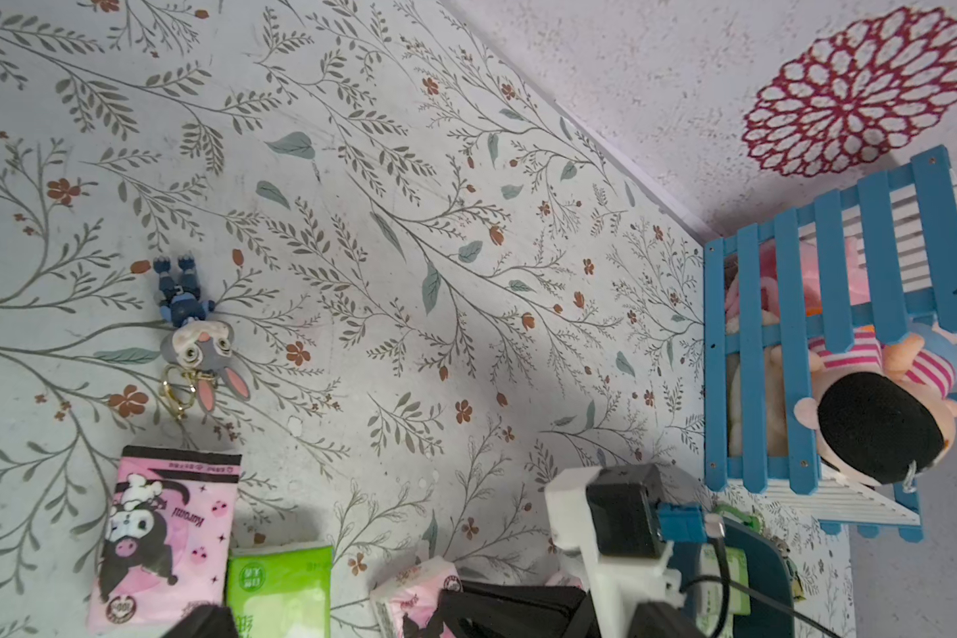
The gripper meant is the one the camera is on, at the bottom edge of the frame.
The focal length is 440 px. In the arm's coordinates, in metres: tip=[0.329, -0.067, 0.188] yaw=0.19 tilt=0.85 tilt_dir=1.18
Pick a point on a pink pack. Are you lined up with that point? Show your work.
Pink pack: pixel (170, 515)
Going straight down, the gripper lands at: (271, 534)
Gap right in the image ≈ -0.051 m
Gap up in the image ≈ 0.014 m
Image right, in the arm's axes = (cos(yaw), sin(yaw)) = (cos(0.19), sin(0.19)) = (0.982, 0.189)
Image up, in the arm's axes = (-sin(yaw), cos(yaw)) = (-0.189, 0.982)
Move = gap right · image right + gap up · image up = -0.051 · (0.982, 0.189) + 0.014 · (-0.189, 0.982) = (-0.053, 0.004) m
Goal = tip + move = (0.329, -0.067) + (-0.053, 0.004) = (0.276, -0.063) m
Distance to move = √((-0.053)² + 0.004²) = 0.053 m
Lined up (within 0.02 m)? 0.053 ≥ 0.02, so no
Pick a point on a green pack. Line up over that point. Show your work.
Green pack: pixel (275, 579)
Going straight down, the gripper lands at: (271, 534)
Gap right in the image ≈ -0.002 m
Gap up in the image ≈ -0.018 m
Image right, in the arm's axes = (cos(yaw), sin(yaw)) = (cos(0.19), sin(0.19)) = (0.982, 0.189)
Image up, in the arm's axes = (-sin(yaw), cos(yaw)) = (-0.189, 0.982)
Move = gap right · image right + gap up · image up = -0.002 · (0.982, 0.189) + (-0.018) · (-0.189, 0.982) = (0.001, -0.018) m
Goal = tip + move = (0.329, -0.067) + (0.001, -0.018) = (0.330, -0.085) m
Distance to move = √(0.001² + (-0.018)²) = 0.018 m
Already lined up (within 0.02 m)? 0.018 < 0.02, so yes
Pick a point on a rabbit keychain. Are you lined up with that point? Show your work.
Rabbit keychain: pixel (196, 351)
Going straight down, the gripper lands at: (271, 534)
Gap right in the image ≈ -0.048 m
Gap up in the image ≈ 0.089 m
Image right, in the arm's axes = (cos(yaw), sin(yaw)) = (cos(0.19), sin(0.19)) = (0.982, 0.189)
Image up, in the arm's axes = (-sin(yaw), cos(yaw)) = (-0.189, 0.982)
Move = gap right · image right + gap up · image up = -0.048 · (0.982, 0.189) + 0.089 · (-0.189, 0.982) = (-0.064, 0.078) m
Goal = tip + move = (0.329, -0.067) + (-0.064, 0.078) = (0.265, 0.011) m
Distance to move = √((-0.064)² + 0.078²) = 0.101 m
Lined up (within 0.02 m)? 0.101 ≥ 0.02, so no
